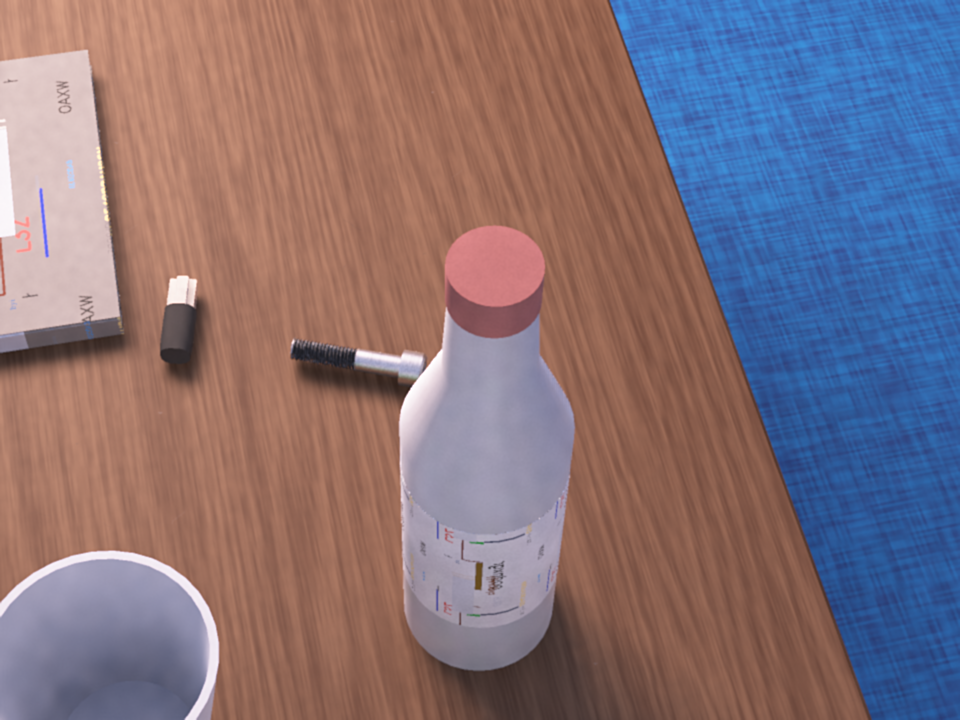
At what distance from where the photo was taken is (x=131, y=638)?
709mm

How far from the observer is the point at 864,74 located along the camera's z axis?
2050 millimetres

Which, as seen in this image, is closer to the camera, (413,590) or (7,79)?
(413,590)

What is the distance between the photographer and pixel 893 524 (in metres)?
1.746

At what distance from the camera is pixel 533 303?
0.564 meters

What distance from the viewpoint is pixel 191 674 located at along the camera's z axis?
27.66 inches

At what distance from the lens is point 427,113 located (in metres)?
0.896

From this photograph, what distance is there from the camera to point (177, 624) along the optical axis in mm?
688

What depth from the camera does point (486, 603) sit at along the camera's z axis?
690 millimetres

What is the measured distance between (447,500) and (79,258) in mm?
276

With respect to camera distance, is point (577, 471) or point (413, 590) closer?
point (413, 590)

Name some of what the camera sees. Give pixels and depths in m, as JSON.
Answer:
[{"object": "bottle", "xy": [485, 463], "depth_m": 0.615}]

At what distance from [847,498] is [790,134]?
44.2cm

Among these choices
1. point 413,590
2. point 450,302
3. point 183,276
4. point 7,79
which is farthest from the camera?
point 7,79

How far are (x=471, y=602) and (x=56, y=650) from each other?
0.510 feet

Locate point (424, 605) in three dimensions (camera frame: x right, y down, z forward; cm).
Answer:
(-2.1, 9.3, 71.2)

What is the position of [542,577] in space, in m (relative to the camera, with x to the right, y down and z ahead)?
(0.023, 0.080, 0.694)

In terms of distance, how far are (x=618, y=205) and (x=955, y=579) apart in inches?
37.98
